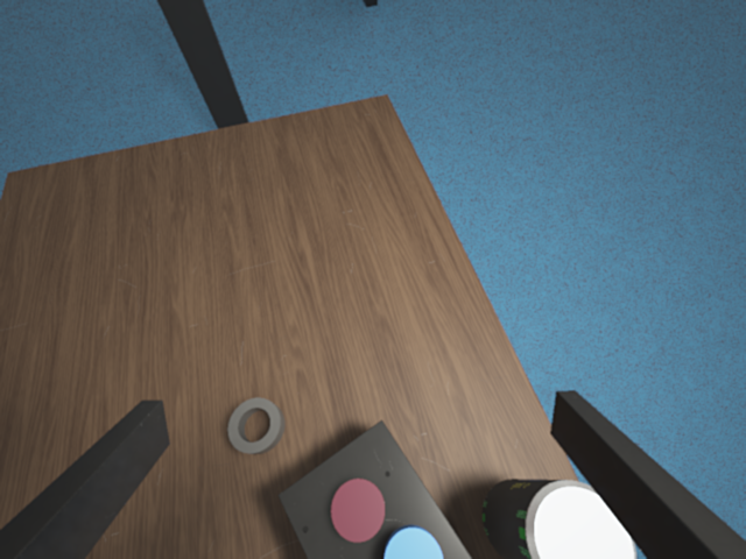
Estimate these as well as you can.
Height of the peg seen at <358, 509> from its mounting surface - 0.008m
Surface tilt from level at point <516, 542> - 90°
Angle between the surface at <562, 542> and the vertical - 90°
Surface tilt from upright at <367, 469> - 90°
